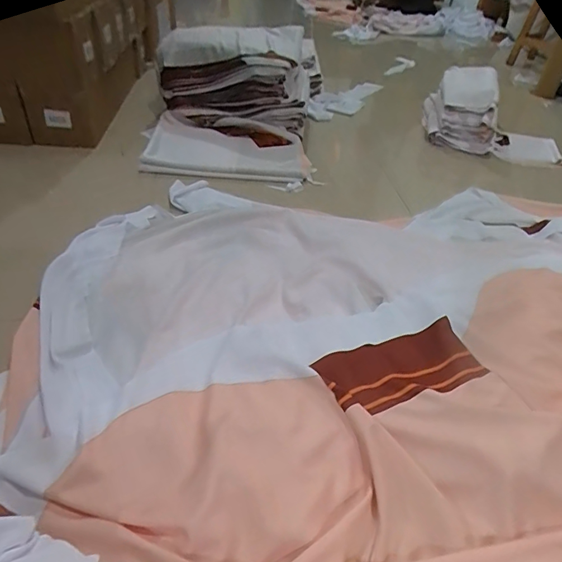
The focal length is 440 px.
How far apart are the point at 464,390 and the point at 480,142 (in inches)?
34.57

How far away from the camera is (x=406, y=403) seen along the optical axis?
54.3 cm

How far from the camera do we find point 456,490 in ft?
1.616

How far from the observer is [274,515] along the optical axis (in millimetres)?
461

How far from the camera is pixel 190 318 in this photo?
2.060ft

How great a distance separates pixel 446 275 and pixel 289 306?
0.894 ft

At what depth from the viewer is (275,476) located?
48.5 cm

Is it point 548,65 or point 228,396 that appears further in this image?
point 548,65

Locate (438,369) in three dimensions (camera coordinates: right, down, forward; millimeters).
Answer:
(212, 119, 590)

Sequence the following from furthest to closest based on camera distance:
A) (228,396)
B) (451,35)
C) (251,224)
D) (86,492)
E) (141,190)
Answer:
(451,35)
(141,190)
(251,224)
(228,396)
(86,492)

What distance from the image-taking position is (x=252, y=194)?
3.645ft

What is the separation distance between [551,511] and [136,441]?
469mm

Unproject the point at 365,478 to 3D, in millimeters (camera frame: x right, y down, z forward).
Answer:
(97, 225, 501)

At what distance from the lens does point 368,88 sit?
4.970 feet

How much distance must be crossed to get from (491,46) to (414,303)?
219.6cm

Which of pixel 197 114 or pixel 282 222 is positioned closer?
pixel 282 222

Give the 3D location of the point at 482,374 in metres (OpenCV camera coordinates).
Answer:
(0.273, 0.127, 0.594)

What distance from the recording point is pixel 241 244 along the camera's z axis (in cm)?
78.6

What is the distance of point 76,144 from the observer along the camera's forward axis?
130.3 centimetres

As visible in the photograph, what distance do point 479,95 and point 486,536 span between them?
3.507ft

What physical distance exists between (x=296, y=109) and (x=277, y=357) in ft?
2.666

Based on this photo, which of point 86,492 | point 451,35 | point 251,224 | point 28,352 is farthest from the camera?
point 451,35

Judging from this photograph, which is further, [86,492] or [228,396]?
[228,396]
